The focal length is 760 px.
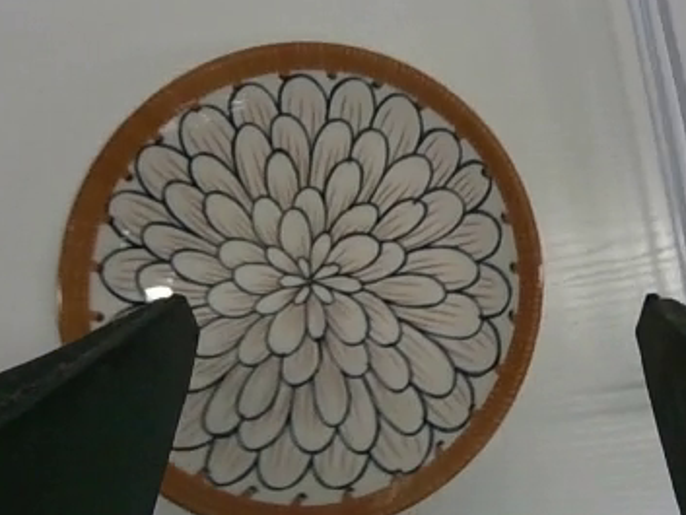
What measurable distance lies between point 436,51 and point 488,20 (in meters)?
0.029

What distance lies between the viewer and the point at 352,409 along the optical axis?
0.344 m

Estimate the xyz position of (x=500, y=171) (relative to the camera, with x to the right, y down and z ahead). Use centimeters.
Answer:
(6.7, -3.6, 31.6)

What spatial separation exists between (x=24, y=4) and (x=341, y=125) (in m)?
0.174

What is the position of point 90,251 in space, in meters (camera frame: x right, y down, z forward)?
(-0.108, -0.003, 0.346)

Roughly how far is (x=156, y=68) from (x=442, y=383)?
203 millimetres

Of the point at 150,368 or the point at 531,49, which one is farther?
the point at 531,49

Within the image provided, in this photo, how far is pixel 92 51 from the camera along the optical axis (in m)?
0.384

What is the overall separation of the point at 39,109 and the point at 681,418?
1.140 feet

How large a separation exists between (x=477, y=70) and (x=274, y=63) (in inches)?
3.70

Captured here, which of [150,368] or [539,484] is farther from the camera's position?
[539,484]

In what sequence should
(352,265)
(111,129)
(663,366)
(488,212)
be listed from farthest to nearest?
(111,129) > (352,265) > (488,212) > (663,366)

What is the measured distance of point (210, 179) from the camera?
0.358 metres

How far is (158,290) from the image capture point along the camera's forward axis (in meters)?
0.358

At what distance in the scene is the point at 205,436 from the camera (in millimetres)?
345

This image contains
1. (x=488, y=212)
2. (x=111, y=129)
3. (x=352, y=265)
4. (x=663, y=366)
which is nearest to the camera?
(x=663, y=366)

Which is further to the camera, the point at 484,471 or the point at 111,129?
the point at 111,129

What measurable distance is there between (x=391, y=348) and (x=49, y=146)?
0.627 ft

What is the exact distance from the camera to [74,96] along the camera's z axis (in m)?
0.383

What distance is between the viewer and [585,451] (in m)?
0.331

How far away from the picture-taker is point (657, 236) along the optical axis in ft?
1.092

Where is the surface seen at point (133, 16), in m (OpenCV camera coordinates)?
(-0.101, -0.118, 0.382)

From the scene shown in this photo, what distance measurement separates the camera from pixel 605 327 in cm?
33.4
